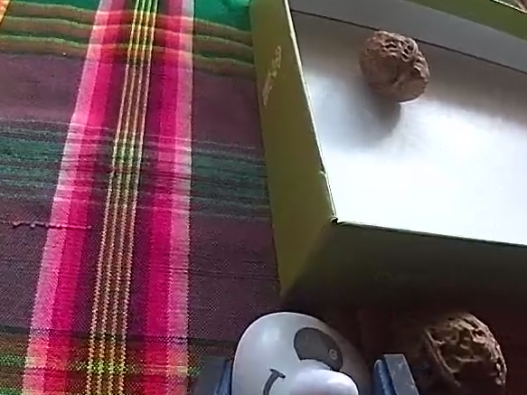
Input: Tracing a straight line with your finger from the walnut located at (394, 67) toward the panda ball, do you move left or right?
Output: left
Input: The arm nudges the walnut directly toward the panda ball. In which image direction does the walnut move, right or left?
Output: left
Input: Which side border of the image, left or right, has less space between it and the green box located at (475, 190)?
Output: right
